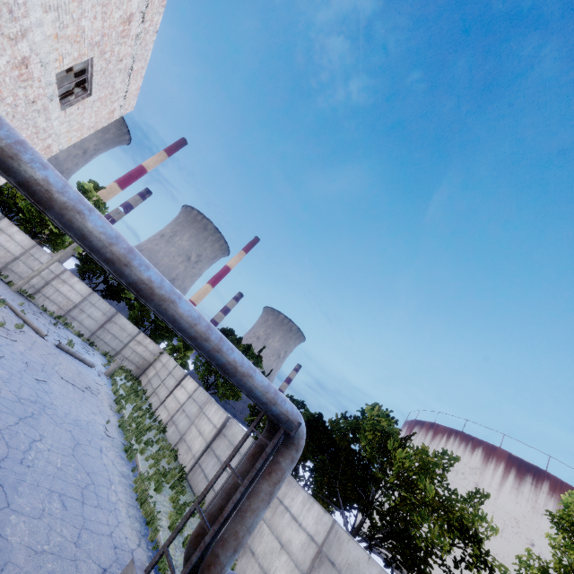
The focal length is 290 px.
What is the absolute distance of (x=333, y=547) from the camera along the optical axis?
30.7 ft

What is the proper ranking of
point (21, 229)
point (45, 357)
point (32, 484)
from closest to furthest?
point (32, 484)
point (45, 357)
point (21, 229)

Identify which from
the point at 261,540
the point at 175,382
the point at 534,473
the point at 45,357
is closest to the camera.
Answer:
the point at 261,540

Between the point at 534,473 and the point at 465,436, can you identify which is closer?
the point at 534,473

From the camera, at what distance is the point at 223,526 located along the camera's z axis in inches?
282

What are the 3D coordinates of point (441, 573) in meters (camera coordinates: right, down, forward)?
(27.51, 50.95, 51.03)

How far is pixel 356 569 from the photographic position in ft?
28.2

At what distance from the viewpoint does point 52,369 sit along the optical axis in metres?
14.8

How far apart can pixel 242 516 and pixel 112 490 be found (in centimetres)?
578

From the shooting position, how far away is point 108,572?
663 centimetres

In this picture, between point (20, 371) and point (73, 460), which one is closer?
point (73, 460)

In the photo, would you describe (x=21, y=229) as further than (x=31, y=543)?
Yes

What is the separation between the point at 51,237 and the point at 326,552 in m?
32.3

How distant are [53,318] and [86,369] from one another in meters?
9.35

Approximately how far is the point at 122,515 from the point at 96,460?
8.39 feet

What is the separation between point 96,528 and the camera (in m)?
7.54

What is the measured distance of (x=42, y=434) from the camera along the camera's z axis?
935 centimetres

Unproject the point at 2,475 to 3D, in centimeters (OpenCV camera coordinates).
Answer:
(-671, 445, 677)

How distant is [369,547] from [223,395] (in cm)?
1614

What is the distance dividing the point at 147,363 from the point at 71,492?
948 inches

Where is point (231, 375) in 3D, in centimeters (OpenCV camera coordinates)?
(-120, 193, 627)

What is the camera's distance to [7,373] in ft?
36.3

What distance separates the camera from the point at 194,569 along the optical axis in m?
6.79
